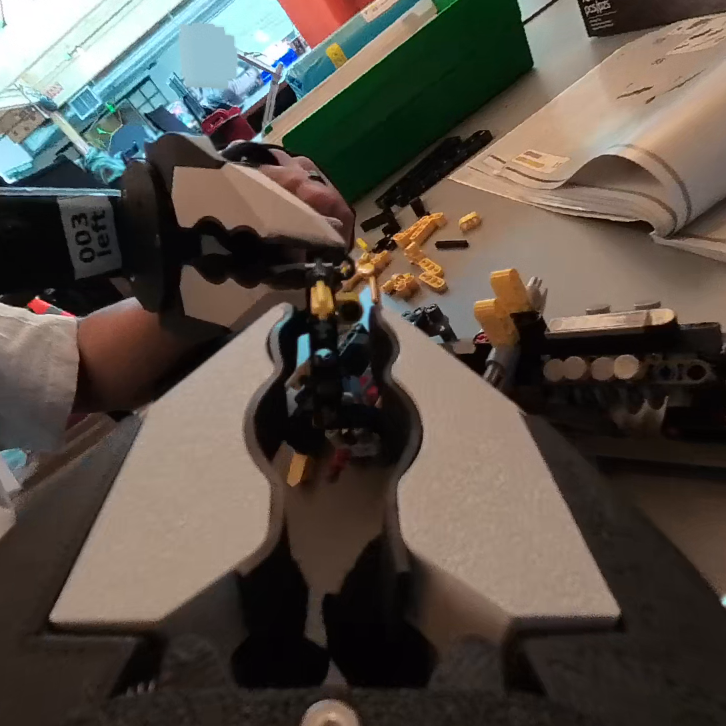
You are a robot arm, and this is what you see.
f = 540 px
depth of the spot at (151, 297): 26.2 centimeters
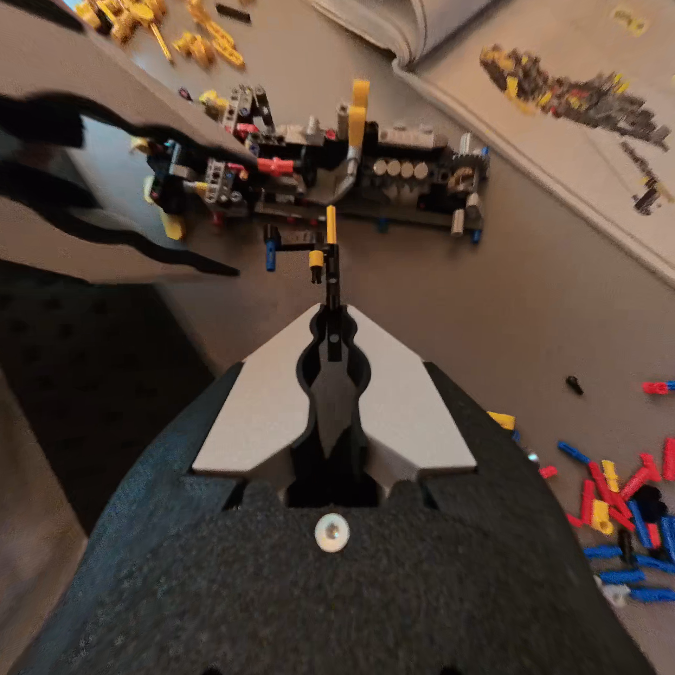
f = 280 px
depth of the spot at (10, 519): 16.9 centimeters
